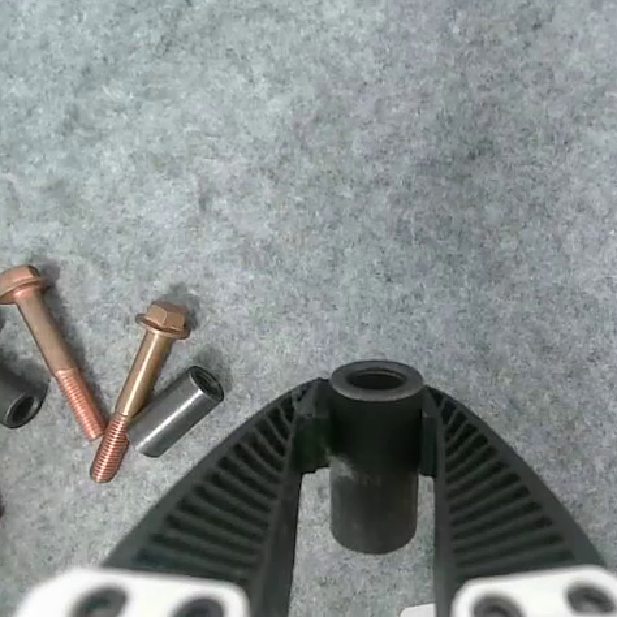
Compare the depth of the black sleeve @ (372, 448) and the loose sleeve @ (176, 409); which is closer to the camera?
The black sleeve.

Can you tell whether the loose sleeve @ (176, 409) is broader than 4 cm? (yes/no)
No.

